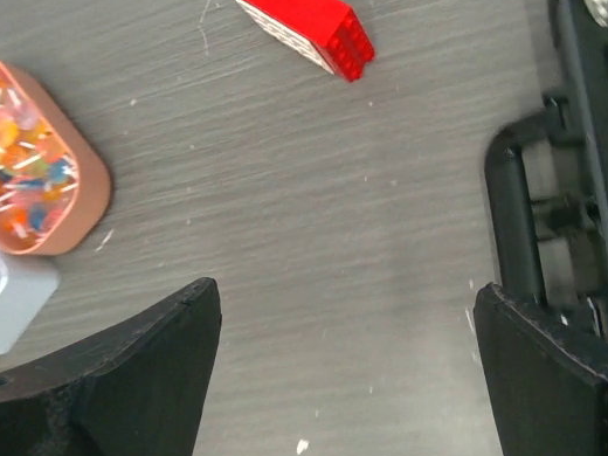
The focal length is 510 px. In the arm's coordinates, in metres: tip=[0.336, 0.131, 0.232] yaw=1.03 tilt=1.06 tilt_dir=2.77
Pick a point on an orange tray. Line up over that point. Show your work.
Orange tray: at (91, 199)
Where the gripper would land: (442, 308)
Offset right in the image ≈ -0.281 m
Offset up in the image ≈ 0.090 m
Image right, in the arm's axes = (cos(yaw), sin(yaw)) = (cos(1.03), sin(1.03)) = (0.515, 0.857)
Image up, in the arm's axes = (-sin(yaw), cos(yaw)) = (-0.857, 0.515)
Move = offset right * image right + offset up * image up = -0.281 * (0.515, 0.857) + 0.090 * (-0.857, 0.515) = (-0.222, -0.194) m
Goal = tip + move = (0.336, 0.131) + (-0.222, -0.194) = (0.114, -0.063) m
Distance to move = sqrt((-0.222)^2 + (-0.194)^2) = 0.295 m
Lined up before moving (within 0.02 m)? 0.295 >= 0.02, so no
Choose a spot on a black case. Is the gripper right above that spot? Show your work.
Black case: at (582, 135)
Where the gripper would land: (442, 308)
Offset right in the image ≈ 0.091 m
Offset up in the image ≈ 0.098 m
Image right, in the arm's axes = (cos(yaw), sin(yaw)) = (cos(1.03), sin(1.03)) = (0.515, 0.857)
Image up, in the arm's axes = (-sin(yaw), cos(yaw)) = (-0.857, 0.515)
Move = offset right * image right + offset up * image up = 0.091 * (0.515, 0.857) + 0.098 * (-0.857, 0.515) = (-0.037, 0.128) m
Goal = tip + move = (0.336, 0.131) + (-0.037, 0.128) = (0.299, 0.259) m
Distance to move = sqrt((-0.037)^2 + 0.128^2) = 0.133 m
Lined up (within 0.02 m)? 0.133 >= 0.02, so no
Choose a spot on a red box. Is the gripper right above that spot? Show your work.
Red box: at (302, 12)
Where the gripper would land: (442, 308)
Offset right in the image ≈ -0.078 m
Offset up in the image ≈ 0.194 m
Image right, in the arm's axes = (cos(yaw), sin(yaw)) = (cos(1.03), sin(1.03)) = (0.515, 0.857)
Image up, in the arm's axes = (-sin(yaw), cos(yaw)) = (-0.857, 0.515)
Move = offset right * image right + offset up * image up = -0.078 * (0.515, 0.857) + 0.194 * (-0.857, 0.515) = (-0.206, 0.033) m
Goal = tip + move = (0.336, 0.131) + (-0.206, 0.033) = (0.130, 0.164) m
Distance to move = sqrt((-0.206)^2 + 0.033^2) = 0.209 m
Lined up (within 0.02 m)? 0.209 >= 0.02, so no
